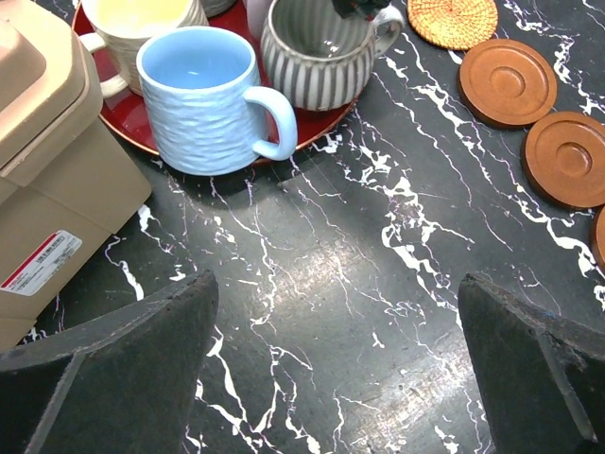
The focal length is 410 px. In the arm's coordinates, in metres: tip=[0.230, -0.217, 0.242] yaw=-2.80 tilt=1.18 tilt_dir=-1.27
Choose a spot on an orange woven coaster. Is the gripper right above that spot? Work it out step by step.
Orange woven coaster: at (455, 24)
Spot straight below the gripper: (315, 327)
Gap right in the picture ≈ 0.153 m
Gap up in the picture ≈ 0.338 m
Picture right, in the arm's axes = (cos(yaw), sin(yaw)) = (cos(-2.80), sin(-2.80)) = (-0.942, -0.335)
Picture up, in the arm's axes = (-sin(yaw), cos(yaw)) = (0.335, -0.942)
Move = gap right × picture right + gap up × picture up = 0.153 × (-0.942, -0.335) + 0.338 × (0.335, -0.942) = (-0.031, -0.370) m
New position = tip + move = (0.230, -0.217) + (-0.031, -0.370) = (0.199, -0.587) m
Distance to move = √((-0.031)² + (-0.370)²) = 0.371 m
Lined up (within 0.02 m)? 0.371 ≥ 0.02, so no
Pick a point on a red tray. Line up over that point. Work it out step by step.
Red tray: at (124, 113)
Spot straight below the gripper: (315, 327)
Gap right in the picture ≈ -0.194 m
Gap up in the picture ≈ 0.204 m
Picture right, in the arm's axes = (cos(yaw), sin(yaw)) = (cos(-2.80), sin(-2.80)) = (-0.942, -0.335)
Picture up, in the arm's axes = (-sin(yaw), cos(yaw)) = (0.335, -0.942)
Move = gap right × picture right + gap up × picture up = -0.194 × (-0.942, -0.335) + 0.204 × (0.335, -0.942) = (0.251, -0.127) m
New position = tip + move = (0.230, -0.217) + (0.251, -0.127) = (0.481, -0.344) m
Distance to move = √(0.251² + (-0.127)²) = 0.281 m
Lined up to begin with (within 0.02 m)? 0.281 ≥ 0.02, so no
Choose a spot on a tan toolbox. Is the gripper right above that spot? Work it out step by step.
Tan toolbox: at (48, 183)
Spot straight below the gripper: (315, 327)
Gap right in the picture ≈ -0.174 m
Gap up in the picture ≈ 0.077 m
Picture right, in the arm's axes = (cos(yaw), sin(yaw)) = (cos(-2.80), sin(-2.80)) = (-0.942, -0.335)
Picture up, in the arm's axes = (-sin(yaw), cos(yaw)) = (0.335, -0.942)
Move = gap right × picture right + gap up × picture up = -0.174 × (-0.942, -0.335) + 0.077 × (0.335, -0.942) = (0.190, -0.014) m
New position = tip + move = (0.230, -0.217) + (0.190, -0.014) = (0.420, -0.231) m
Distance to move = √(0.190² + (-0.014)²) = 0.191 m
Lined up (within 0.02 m)? 0.191 ≥ 0.02, so no
